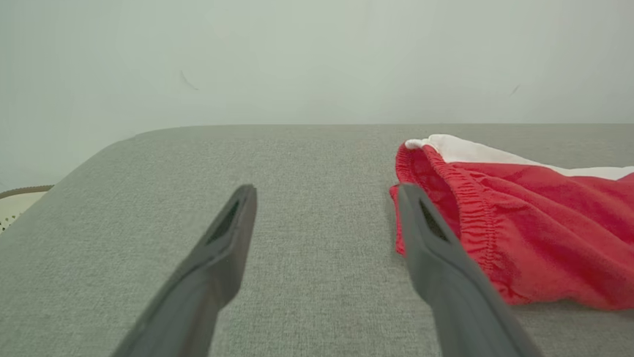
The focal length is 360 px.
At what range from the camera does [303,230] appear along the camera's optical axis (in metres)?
0.259

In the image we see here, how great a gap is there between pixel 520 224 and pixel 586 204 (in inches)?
2.67

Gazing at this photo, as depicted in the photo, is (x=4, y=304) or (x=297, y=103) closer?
(x=4, y=304)

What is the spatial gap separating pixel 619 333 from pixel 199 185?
308 millimetres

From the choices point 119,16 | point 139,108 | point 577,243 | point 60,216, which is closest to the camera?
point 577,243

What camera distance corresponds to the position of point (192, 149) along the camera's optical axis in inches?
15.37

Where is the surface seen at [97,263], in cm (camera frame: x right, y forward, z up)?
(-15.3, 24.9, -5.9)

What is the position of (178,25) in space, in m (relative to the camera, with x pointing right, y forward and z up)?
(-0.217, 0.539, 0.238)

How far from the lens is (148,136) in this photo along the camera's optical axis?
1.474ft

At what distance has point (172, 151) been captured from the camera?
1.287 ft

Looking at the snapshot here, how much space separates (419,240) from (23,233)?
0.345m

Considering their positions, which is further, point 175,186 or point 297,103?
point 297,103

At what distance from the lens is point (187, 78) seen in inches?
22.77

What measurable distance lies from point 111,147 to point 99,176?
3.78 inches

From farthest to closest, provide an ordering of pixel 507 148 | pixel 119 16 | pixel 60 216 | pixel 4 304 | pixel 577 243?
pixel 119 16 → pixel 507 148 → pixel 60 216 → pixel 4 304 → pixel 577 243

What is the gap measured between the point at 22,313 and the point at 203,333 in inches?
8.81

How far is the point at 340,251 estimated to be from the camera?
0.788ft

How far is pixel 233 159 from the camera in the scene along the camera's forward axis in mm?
358

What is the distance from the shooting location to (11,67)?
58.2 centimetres

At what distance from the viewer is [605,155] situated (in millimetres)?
343

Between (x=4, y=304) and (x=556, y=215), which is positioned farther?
(x=4, y=304)

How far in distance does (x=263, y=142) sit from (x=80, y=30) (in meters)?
0.407

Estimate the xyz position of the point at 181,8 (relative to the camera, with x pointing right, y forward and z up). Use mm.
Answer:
(-208, 526, 259)
